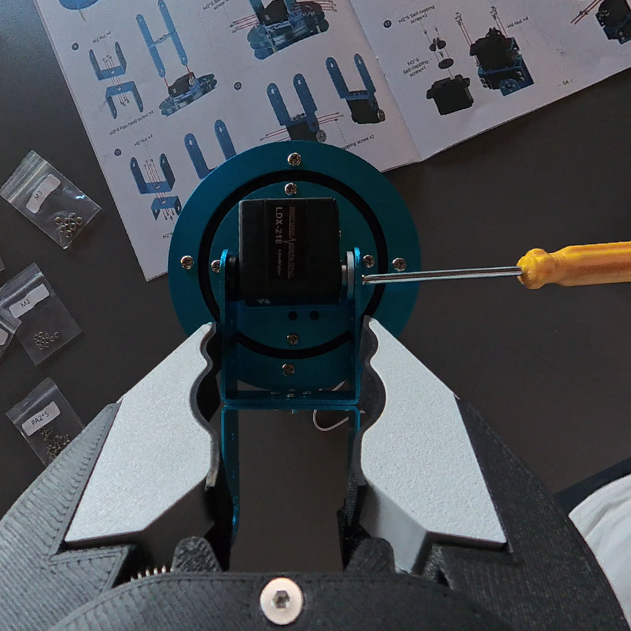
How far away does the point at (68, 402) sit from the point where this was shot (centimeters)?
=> 23 cm
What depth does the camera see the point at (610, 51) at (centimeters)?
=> 27 cm
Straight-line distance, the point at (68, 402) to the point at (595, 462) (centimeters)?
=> 36 cm
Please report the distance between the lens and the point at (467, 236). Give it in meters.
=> 0.25 m
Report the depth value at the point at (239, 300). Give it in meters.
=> 0.16 m
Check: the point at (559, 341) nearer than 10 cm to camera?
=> no
